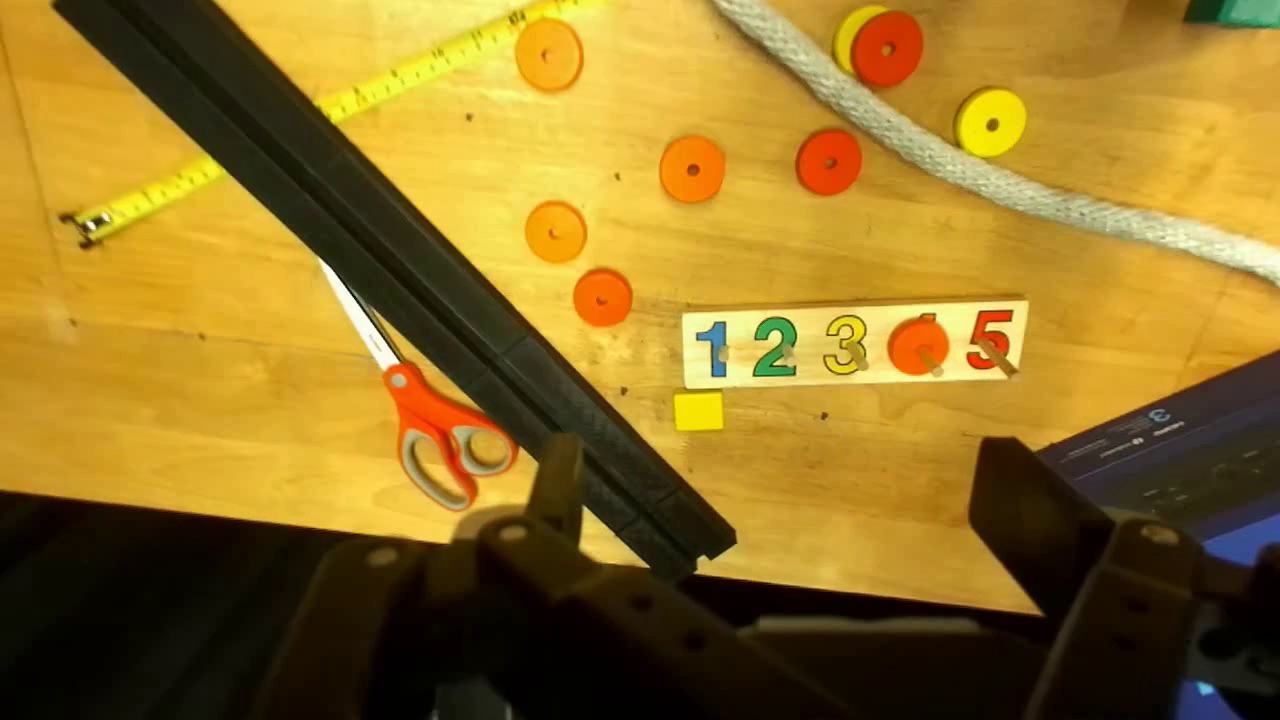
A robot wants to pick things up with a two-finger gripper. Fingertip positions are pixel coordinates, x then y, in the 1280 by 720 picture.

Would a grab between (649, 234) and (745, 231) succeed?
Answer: No

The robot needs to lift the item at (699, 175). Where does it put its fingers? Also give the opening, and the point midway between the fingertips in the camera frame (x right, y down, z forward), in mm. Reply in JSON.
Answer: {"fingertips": [[642, 170], [742, 160]], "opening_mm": 58, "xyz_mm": [28, -116, 429]}

